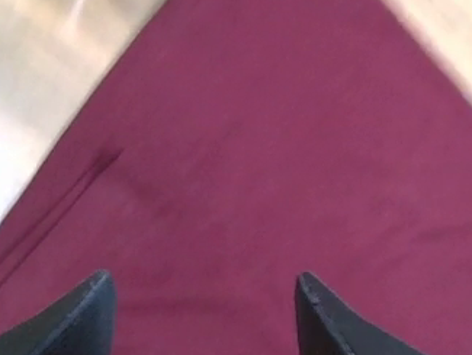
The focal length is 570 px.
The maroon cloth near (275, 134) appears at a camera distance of 346 mm.
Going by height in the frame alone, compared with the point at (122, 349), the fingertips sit higher.
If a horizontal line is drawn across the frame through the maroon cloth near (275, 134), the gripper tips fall below it.
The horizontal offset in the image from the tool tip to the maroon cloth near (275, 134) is 36 mm to the right.
